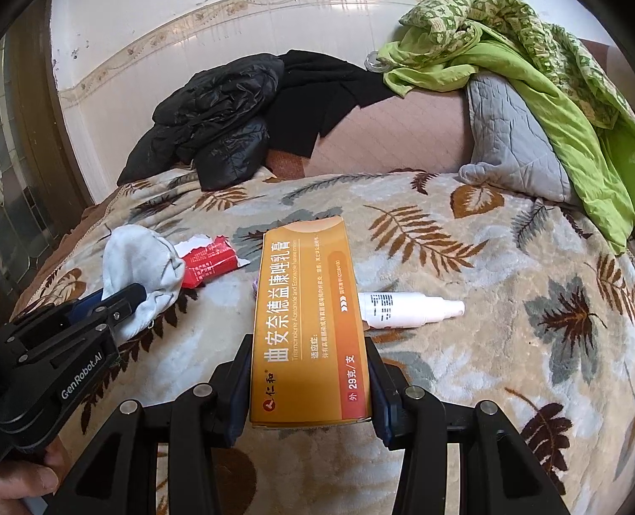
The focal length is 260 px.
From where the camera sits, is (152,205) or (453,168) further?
(453,168)

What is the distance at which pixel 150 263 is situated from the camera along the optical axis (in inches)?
5.95

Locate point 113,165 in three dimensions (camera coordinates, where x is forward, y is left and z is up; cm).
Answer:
(78.9, 85.6, 41.3)

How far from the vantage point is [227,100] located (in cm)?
46.5

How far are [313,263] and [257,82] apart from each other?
0.520m

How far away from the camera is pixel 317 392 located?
0.084 meters

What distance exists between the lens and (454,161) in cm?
50.8

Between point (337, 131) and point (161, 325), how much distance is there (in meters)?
0.485

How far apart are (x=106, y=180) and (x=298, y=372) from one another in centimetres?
125.0

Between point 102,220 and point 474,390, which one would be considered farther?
point 102,220

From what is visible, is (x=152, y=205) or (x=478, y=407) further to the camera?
(x=152, y=205)

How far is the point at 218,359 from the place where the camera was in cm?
19.4

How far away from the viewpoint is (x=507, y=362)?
155 millimetres

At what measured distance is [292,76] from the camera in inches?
20.05

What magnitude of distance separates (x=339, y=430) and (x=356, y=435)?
1.2cm

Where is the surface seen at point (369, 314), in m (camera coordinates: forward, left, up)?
(0.192, -0.040, -0.044)

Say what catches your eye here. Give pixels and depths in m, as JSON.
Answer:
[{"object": "torn red wrapper", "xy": [208, 262], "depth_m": 0.257}, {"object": "black jacket", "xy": [211, 124], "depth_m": 0.462}, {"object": "white spray bottle", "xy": [412, 310], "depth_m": 0.193}, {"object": "leaf-patterned blanket", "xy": [500, 321], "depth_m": 0.188}, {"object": "orange medicine box", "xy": [309, 325], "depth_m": 0.102}]

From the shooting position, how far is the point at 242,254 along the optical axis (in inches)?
12.29
